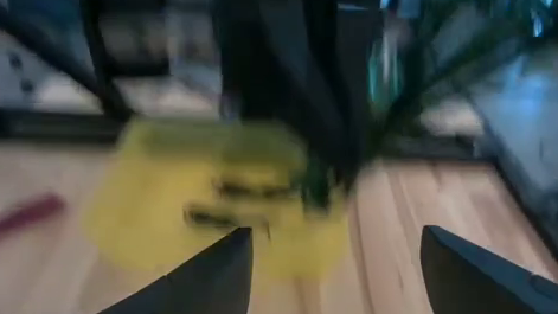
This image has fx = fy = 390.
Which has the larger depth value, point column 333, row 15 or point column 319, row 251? Point column 319, row 251.
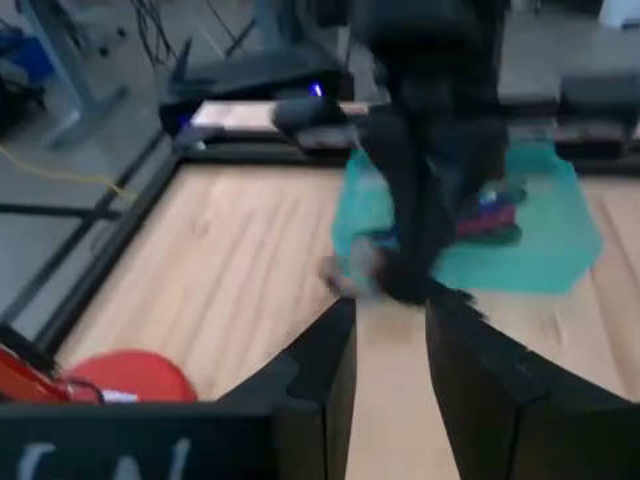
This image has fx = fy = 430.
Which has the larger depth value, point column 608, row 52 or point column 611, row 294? Point column 608, row 52.
